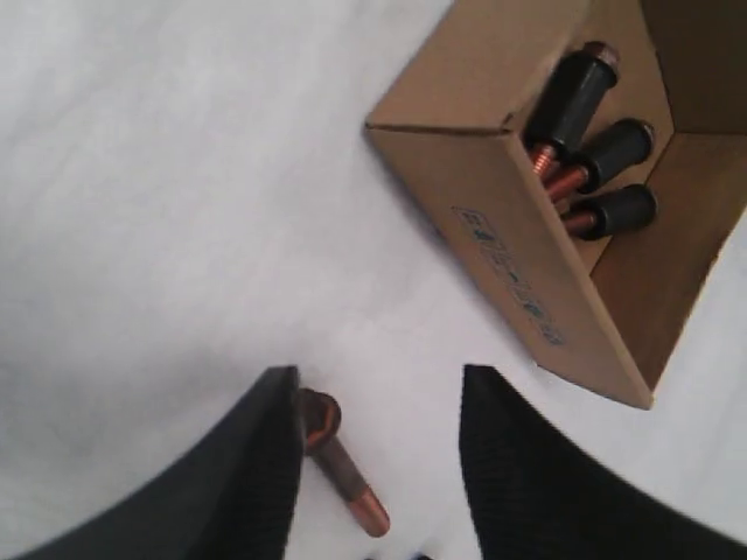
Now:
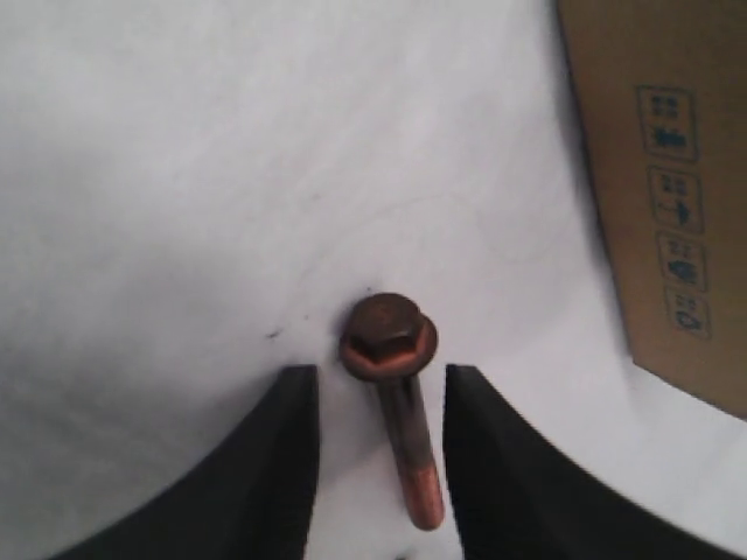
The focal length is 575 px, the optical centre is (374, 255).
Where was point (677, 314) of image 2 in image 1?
[544, 335]
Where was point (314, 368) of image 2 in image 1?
on the gripper
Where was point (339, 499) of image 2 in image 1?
[304, 531]
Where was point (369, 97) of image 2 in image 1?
[257, 271]
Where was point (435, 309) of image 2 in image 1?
[347, 384]
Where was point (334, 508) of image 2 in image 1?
[302, 537]
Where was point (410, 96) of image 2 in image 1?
[287, 258]
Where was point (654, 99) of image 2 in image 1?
[465, 215]
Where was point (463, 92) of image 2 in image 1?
[328, 240]
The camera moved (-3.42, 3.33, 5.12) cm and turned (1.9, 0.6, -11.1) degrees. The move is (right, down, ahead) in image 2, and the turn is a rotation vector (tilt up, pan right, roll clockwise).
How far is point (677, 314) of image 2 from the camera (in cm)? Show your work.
In image 1: (544, 335)
Lens distortion: small
Corrected for the turn = (544, 335) rotated by (-1.9, -0.6, 11.1) degrees = (518, 385)
Disparity in x = 518 − 677 = -159 px
Pixels from centre = 518 − 374 = 144 px
Depth = (focal length × move right − pixels from centre × move ahead) / disparity = (575 × (-3.42) − 144 × 5.12) / (-159) = (-1966.5 − 737.28) / (-159) = -2703.78 / (-159) = 17.0 cm
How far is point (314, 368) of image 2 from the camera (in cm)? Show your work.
In image 1: it moves with the camera, so can't triangulate
Depth ≈ 11.4 cm
